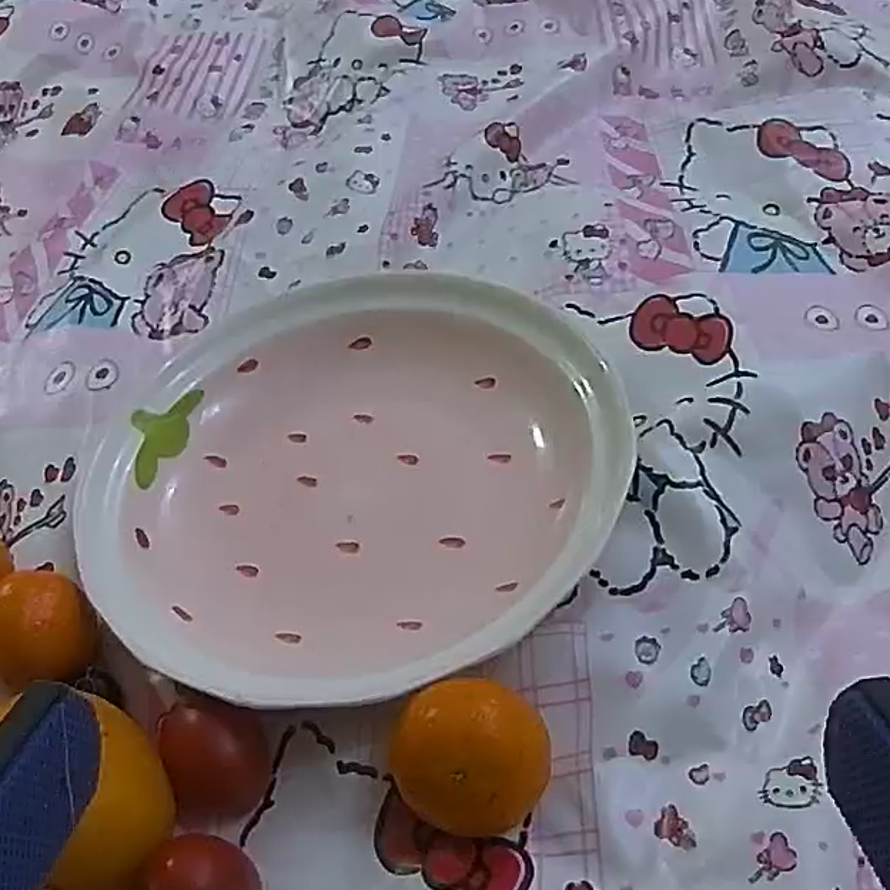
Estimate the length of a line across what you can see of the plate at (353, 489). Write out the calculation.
Real span ≈ 19.4 cm
Edges: (83, 582), (625, 401)
Span in the image = √((625 - 83)² + (582 - 401)²) = 571 px
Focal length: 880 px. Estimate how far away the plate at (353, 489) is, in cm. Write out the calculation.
Distance from the camera = focal length · real span / span in the image = 880 · 19.4 / 571 = 29.9 cm
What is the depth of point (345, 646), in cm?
27.1
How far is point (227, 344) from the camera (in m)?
0.361
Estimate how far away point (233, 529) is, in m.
0.316
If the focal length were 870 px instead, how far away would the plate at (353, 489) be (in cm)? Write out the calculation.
Distance from the camera = focal length · real span / span in the image = 870 · 19.4 / 571 = 29.6 cm
